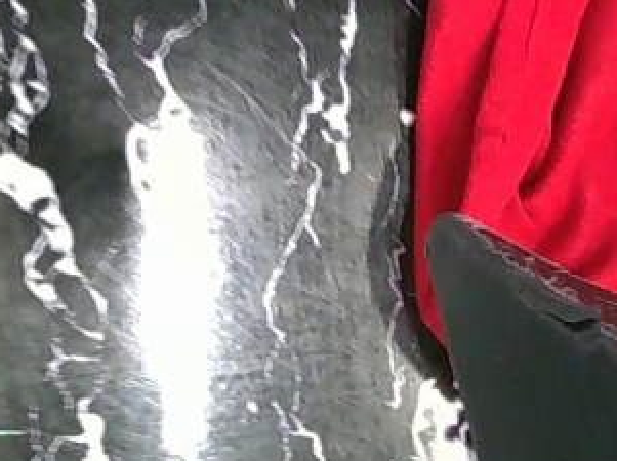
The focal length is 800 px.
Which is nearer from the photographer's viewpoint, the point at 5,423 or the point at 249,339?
the point at 5,423

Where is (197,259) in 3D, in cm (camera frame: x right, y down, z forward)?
(-4.3, 1.1, 31.0)

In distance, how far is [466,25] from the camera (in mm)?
312

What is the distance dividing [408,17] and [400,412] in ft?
0.540

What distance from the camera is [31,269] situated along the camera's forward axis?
0.288 metres

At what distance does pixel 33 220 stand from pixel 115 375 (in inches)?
2.65

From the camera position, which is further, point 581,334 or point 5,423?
point 5,423

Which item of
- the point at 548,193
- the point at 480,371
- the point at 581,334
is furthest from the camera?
the point at 548,193

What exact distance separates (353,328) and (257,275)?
0.048 metres

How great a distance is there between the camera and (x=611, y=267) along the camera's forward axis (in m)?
0.365

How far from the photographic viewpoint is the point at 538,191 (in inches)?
13.40

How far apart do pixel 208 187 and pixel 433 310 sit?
0.352 feet

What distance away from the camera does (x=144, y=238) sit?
0.302 meters

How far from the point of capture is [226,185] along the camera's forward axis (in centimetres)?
31.0

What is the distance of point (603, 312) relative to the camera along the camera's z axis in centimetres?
10.5

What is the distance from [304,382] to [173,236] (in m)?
0.081

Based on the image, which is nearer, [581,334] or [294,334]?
[581,334]

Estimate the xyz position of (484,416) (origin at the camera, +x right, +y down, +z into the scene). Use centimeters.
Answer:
(2.7, 2.8, 13.1)

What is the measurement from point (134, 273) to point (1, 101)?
81mm

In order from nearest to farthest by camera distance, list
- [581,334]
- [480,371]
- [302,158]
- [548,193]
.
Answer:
[581,334] < [480,371] < [302,158] < [548,193]

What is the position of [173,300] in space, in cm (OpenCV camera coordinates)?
(-5.2, 2.7, 30.9)

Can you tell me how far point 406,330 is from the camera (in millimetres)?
347

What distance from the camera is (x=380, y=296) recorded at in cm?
34.1
